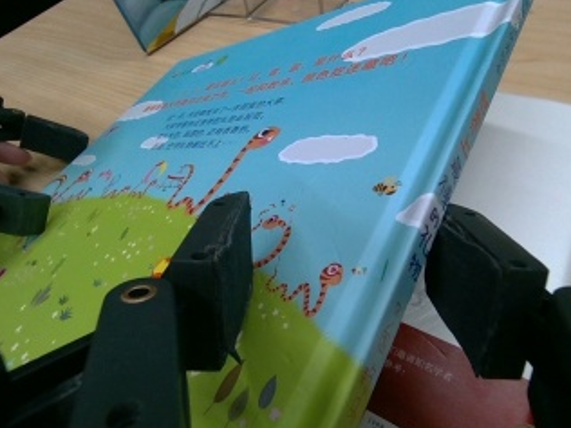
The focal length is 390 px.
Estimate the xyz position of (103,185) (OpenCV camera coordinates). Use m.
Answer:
(-0.097, -0.016, 0.216)

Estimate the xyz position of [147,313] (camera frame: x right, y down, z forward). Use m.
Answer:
(-0.021, 0.016, 0.062)

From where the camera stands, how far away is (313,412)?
0.066 meters

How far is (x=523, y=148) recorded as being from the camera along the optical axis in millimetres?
174

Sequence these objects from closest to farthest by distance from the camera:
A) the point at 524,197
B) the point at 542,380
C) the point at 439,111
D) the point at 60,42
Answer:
the point at 542,380 < the point at 439,111 < the point at 524,197 < the point at 60,42

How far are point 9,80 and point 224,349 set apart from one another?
0.436 m

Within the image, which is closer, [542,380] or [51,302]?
[542,380]

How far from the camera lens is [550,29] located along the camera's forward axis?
281 millimetres

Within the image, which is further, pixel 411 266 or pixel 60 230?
pixel 60 230

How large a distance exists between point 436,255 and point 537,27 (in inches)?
11.52

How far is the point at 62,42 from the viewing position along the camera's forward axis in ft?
1.386

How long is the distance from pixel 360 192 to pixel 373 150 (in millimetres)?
14

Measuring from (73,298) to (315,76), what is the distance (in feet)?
0.423

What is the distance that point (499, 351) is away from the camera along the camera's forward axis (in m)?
0.072

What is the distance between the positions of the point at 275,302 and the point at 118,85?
32.6cm

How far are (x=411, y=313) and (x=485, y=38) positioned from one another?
0.302ft

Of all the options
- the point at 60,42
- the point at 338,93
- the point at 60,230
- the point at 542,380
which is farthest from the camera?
the point at 60,42

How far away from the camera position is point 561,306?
0.204 ft

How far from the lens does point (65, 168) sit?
27.5 centimetres

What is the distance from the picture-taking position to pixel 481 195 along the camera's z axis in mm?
164

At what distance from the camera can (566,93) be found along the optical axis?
9.49 inches

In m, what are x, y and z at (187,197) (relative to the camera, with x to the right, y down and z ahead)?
(-0.038, -0.006, 0.156)

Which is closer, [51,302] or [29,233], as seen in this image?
[51,302]
